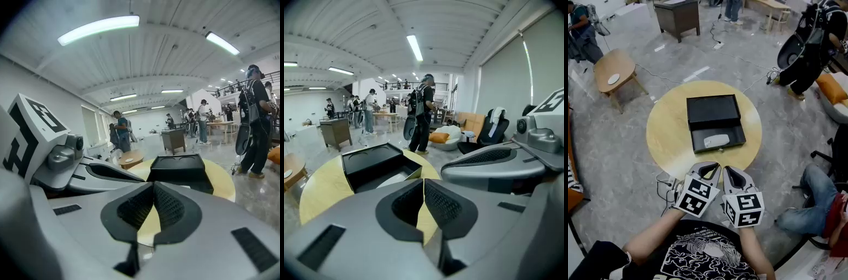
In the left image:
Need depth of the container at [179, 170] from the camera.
0.33 m from the camera.
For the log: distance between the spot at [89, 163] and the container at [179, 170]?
About 0.35 m apart.
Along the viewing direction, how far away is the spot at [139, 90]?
Approximately 3.83 m.
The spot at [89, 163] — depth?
Maybe 0.12 m.
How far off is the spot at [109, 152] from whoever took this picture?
It's about 3.80 m away.
